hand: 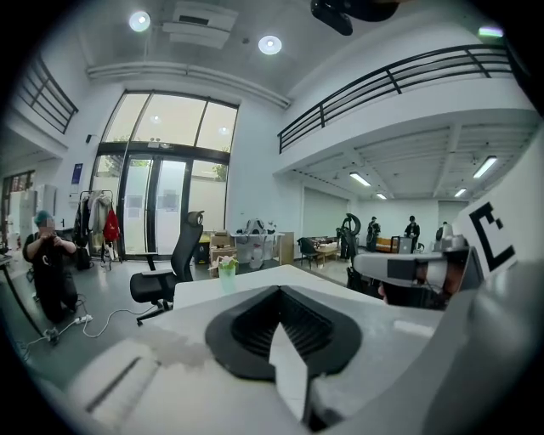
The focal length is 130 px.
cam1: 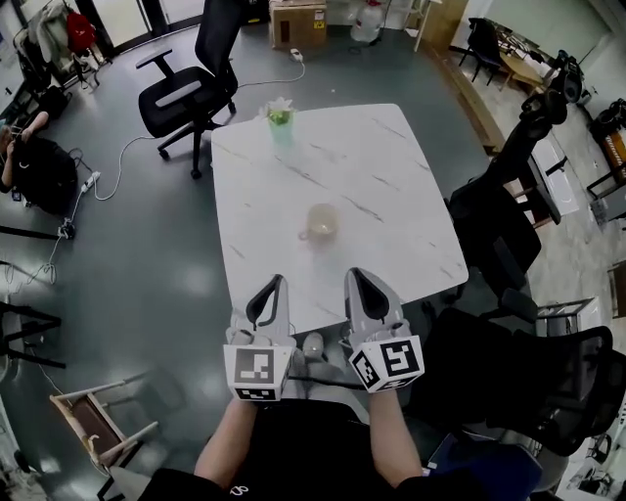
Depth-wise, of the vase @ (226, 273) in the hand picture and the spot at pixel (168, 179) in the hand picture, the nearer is the vase @ (226, 273) in the hand picture.
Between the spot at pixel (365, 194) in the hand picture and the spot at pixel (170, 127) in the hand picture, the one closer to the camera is the spot at pixel (170, 127) in the hand picture.
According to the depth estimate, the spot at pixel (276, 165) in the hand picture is 3.09 m from the camera.
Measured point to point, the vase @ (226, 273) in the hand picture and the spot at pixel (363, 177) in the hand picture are 3.46 m apart.
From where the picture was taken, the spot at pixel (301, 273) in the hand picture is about 0.72 m away.
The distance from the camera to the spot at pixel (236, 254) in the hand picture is 2.46 m.
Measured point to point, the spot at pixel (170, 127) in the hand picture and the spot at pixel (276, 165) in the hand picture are 2.79 m apart.
